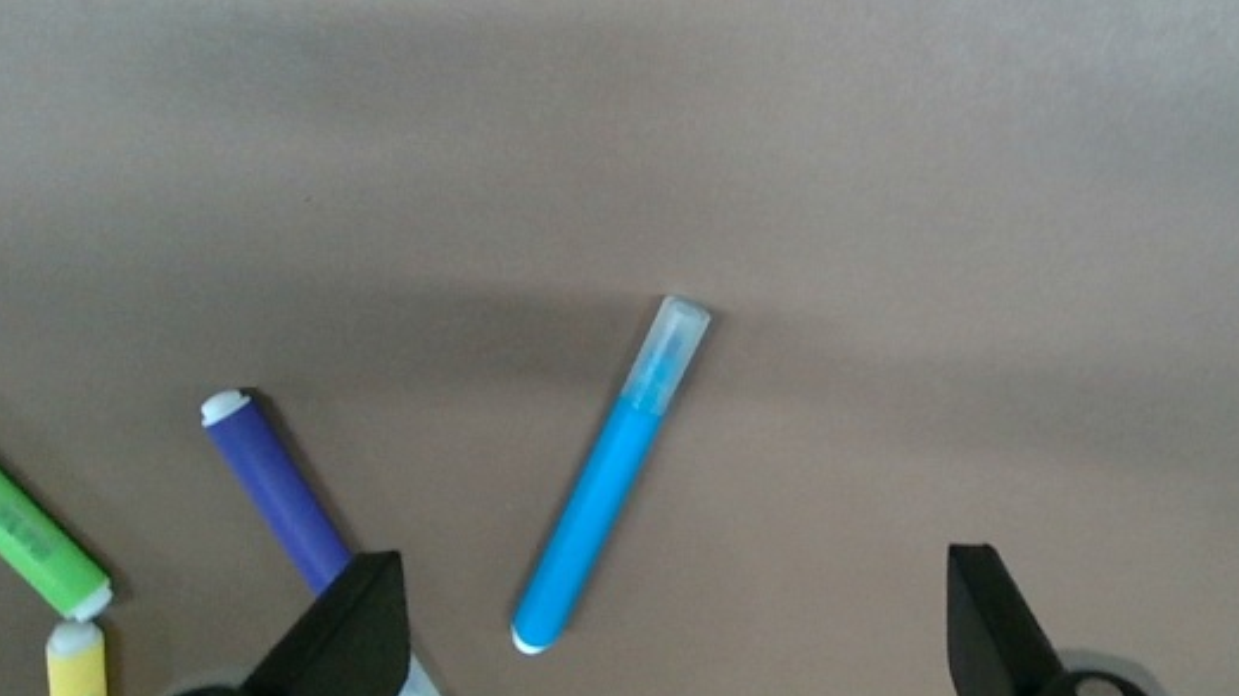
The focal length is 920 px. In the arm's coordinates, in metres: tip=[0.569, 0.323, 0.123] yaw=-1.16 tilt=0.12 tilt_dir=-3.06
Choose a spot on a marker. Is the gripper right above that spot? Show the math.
Marker: at (677, 331)
Spot straight below the gripper: (715, 326)
Error right in the picture ≈ -0.012 m
Error up in the picture ≈ 0.001 m
Picture right, in the arm's axes = (cos(yaw), sin(yaw)) = (cos(-1.16), sin(-1.16)) = (0.399, -0.917)
Picture up, in the arm's axes = (-sin(yaw), cos(yaw)) = (0.917, 0.399)
Move = error right × picture right + error up × picture up = -0.012 × (0.399, -0.917) + 0.001 × (0.917, 0.399) = (-0.004, 0.011) m
Target = tip + move = (0.569, 0.323) + (-0.004, 0.011) = (0.565, 0.334) m
Distance to move = √((-0.004)² + 0.011²) = 0.012 m
Lined up (within 0.02 m)? 0.012 < 0.02, so yes
